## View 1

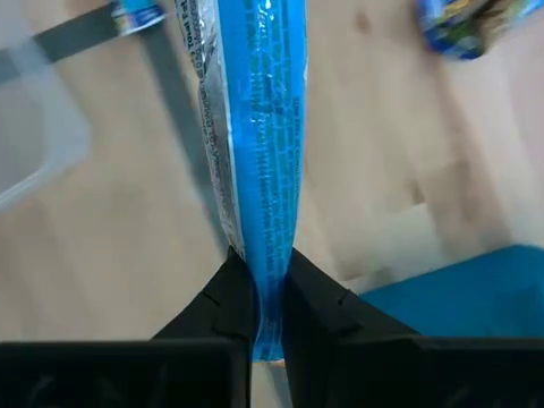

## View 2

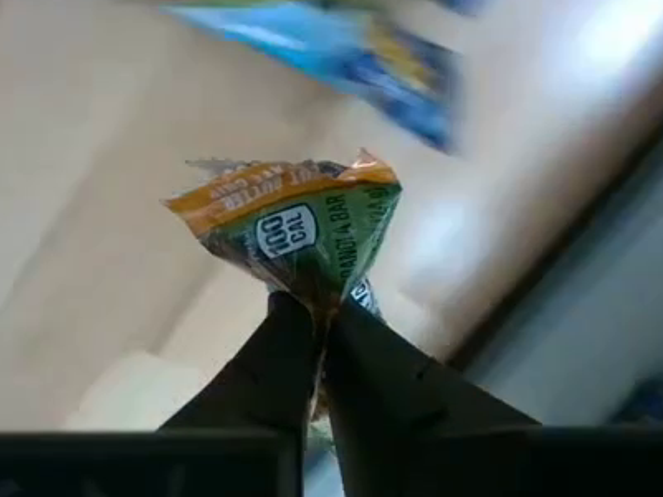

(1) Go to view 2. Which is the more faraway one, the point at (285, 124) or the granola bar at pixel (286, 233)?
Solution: The point at (285, 124)
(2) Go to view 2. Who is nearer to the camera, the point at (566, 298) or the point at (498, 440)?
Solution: The point at (498, 440)
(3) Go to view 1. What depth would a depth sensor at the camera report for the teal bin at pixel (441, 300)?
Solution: 311 millimeters
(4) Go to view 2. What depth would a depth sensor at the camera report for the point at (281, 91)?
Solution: 170 millimeters
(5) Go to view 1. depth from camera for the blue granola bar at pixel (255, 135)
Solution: 72 millimeters
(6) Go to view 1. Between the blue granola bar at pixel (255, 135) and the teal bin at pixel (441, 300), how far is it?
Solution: 292 millimeters
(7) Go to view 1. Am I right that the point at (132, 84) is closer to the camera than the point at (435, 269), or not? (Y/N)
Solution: Y
